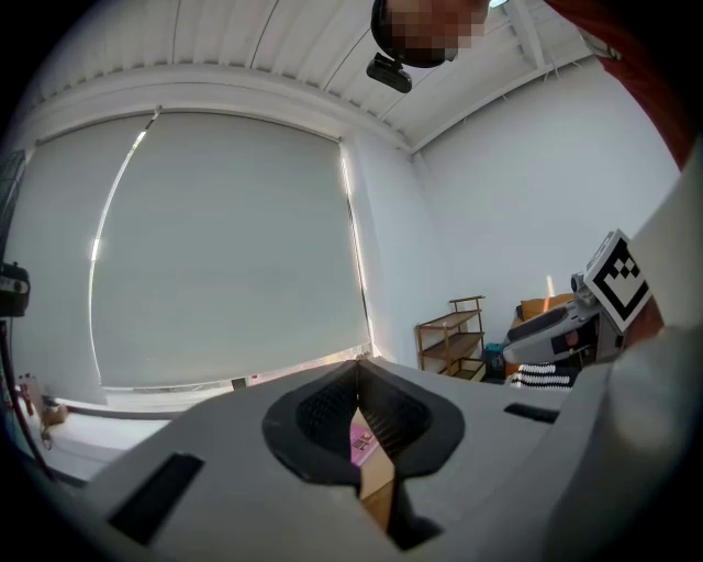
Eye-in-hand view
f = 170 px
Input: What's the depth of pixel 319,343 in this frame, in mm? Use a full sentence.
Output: The range from the camera to pixel 319,343 is 971 millimeters.
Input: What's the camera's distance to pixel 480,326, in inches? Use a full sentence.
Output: From where the picture was taken, pixel 480,326 is about 51.4 inches away.
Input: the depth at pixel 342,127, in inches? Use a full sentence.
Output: The depth of pixel 342,127 is 51.7 inches.
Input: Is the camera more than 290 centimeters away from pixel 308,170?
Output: No
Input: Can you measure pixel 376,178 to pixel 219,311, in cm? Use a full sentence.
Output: The real-world distance between pixel 376,178 and pixel 219,311 is approximately 149.9 centimeters.
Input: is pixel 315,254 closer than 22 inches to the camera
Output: No
